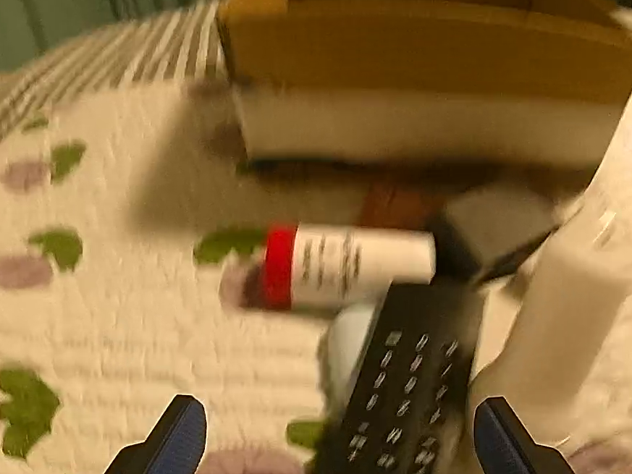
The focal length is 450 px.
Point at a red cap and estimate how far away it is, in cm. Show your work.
Position in the image: (279, 267)
Opposite edges: (275, 307), (280, 227)
Span in the image = sqrt((280 - 275)^2 + (307 - 227)^2) = 80 px
True span: about 3.7 cm
Depth = focal length * true span / span in the image = 450 * 3.7 / 80 = 20.8 cm
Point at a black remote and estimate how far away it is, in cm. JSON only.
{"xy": [392, 457], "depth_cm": 14.0}
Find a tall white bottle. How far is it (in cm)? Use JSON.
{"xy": [580, 291], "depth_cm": 11.3}
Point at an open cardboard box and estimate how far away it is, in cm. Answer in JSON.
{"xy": [428, 38], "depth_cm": 17.3}
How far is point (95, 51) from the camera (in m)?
0.396
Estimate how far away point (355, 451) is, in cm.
14.4
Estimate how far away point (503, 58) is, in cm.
17.8
